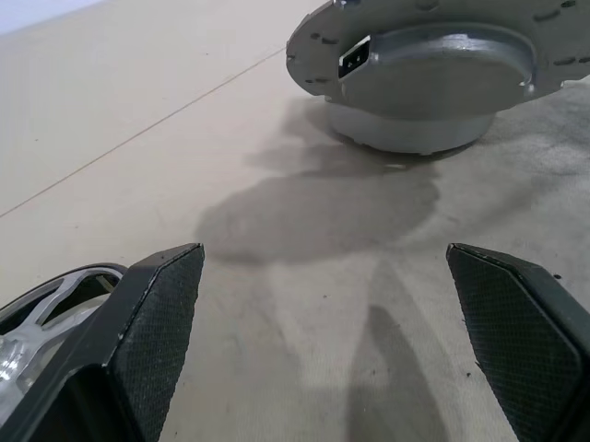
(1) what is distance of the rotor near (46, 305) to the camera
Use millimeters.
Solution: 127 mm
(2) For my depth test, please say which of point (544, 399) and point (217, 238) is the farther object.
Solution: point (217, 238)
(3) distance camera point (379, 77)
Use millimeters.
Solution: 121 mm
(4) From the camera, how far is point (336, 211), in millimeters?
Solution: 166 mm
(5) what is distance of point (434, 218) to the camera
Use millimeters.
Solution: 156 mm
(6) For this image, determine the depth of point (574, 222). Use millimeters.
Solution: 146 mm
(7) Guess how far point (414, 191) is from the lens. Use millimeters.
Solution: 169 mm
